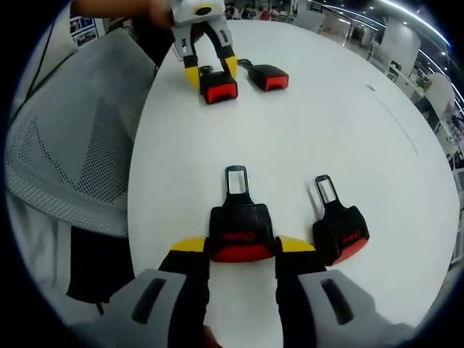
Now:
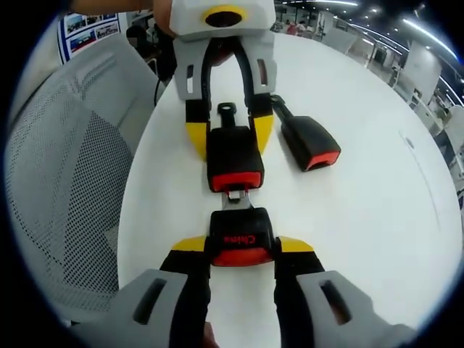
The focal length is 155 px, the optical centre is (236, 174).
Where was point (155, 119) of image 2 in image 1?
[156, 83]
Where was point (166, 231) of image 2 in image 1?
[174, 131]
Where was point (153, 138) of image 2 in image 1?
[157, 92]
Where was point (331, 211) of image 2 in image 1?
[289, 112]
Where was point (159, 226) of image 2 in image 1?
[168, 130]
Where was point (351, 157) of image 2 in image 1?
[306, 89]
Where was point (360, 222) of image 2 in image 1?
[317, 120]
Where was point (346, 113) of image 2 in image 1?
[303, 66]
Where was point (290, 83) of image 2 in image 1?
[256, 51]
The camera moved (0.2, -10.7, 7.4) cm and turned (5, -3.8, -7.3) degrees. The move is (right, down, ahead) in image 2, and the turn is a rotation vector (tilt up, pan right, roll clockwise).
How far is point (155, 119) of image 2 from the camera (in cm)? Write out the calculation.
Match in image 1: (156, 83)
Lens distortion: too large to triangulate
Estimated depth ≈ 22.5 cm
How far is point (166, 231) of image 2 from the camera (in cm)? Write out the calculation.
Match in image 1: (174, 131)
Lens distortion: too large to triangulate
Estimated depth ≈ 13.2 cm
